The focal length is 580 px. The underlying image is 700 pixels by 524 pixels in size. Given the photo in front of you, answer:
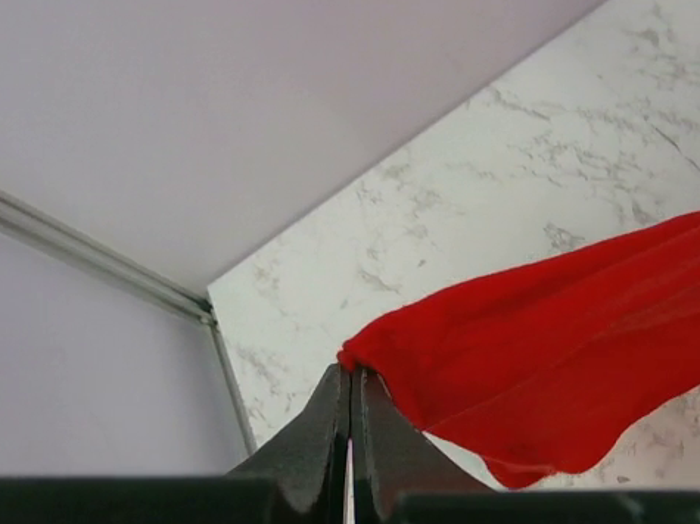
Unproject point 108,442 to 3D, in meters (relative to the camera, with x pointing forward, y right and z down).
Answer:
(0.569, -0.243, 0.181)

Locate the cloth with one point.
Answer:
[585, 343]

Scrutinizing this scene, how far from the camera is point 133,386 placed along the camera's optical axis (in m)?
0.65

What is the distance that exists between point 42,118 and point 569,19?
62.0cm

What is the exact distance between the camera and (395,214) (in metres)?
0.75

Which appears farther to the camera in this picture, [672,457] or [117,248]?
[117,248]

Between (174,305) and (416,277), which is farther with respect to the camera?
(174,305)

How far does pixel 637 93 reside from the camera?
661 millimetres

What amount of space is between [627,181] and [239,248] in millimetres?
502

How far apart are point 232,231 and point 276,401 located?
9.39 inches

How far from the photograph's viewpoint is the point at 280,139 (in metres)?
0.71

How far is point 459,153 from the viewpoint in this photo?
2.429 feet

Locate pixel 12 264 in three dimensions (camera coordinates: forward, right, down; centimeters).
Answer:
(60.1, -35.0, 0.3)

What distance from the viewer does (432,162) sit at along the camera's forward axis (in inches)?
29.67

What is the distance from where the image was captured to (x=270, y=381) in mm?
731

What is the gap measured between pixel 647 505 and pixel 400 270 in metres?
0.68

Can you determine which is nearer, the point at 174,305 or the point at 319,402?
the point at 319,402

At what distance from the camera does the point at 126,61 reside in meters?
0.57
